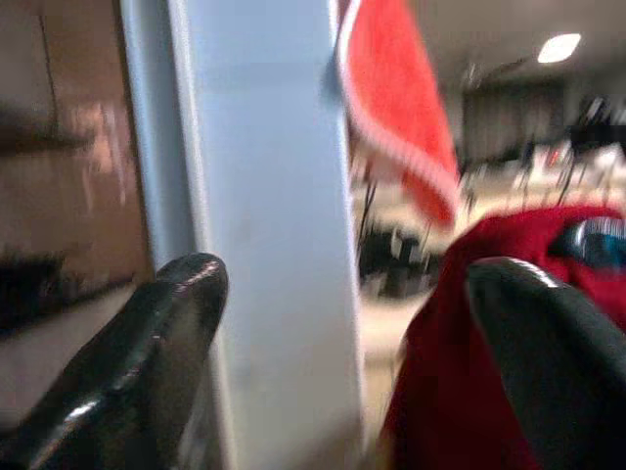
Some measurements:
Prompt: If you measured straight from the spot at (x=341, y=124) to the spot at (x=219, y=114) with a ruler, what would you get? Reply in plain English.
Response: From the spot at (x=341, y=124) to the spot at (x=219, y=114) it is 12.0 cm.

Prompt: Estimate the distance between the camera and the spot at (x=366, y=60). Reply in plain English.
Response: From where the picture was taken, the spot at (x=366, y=60) is about 40.1 cm away.

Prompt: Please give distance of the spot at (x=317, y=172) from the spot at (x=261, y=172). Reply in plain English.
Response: The distance separating the spot at (x=317, y=172) and the spot at (x=261, y=172) is roughly 5.5 cm.

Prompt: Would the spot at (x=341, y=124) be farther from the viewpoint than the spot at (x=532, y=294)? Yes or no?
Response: Yes

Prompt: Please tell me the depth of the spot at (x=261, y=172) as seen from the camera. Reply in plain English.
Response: Seen from the camera, the spot at (x=261, y=172) lies at a depth of 39.7 cm.

